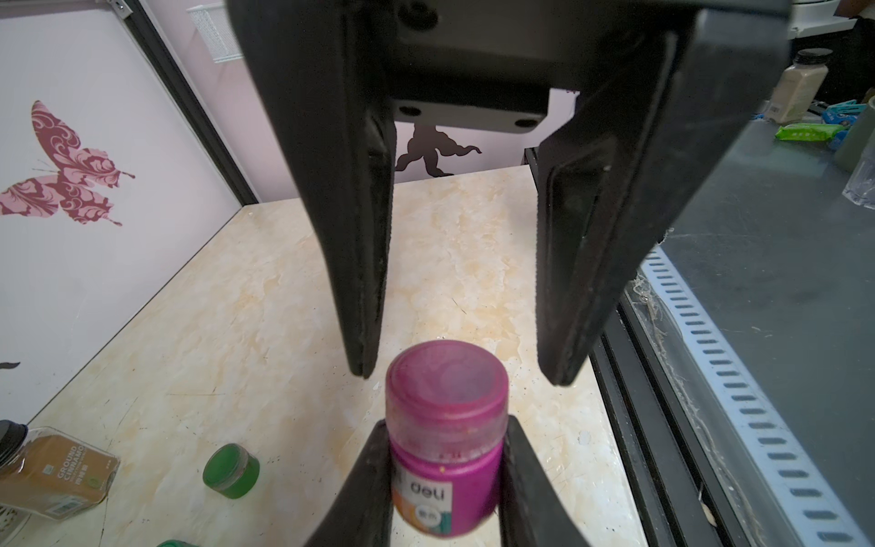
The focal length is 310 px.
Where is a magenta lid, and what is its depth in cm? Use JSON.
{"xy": [445, 377], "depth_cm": 8.1}
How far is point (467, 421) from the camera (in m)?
0.07
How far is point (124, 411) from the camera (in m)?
0.38
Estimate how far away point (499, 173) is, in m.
0.66
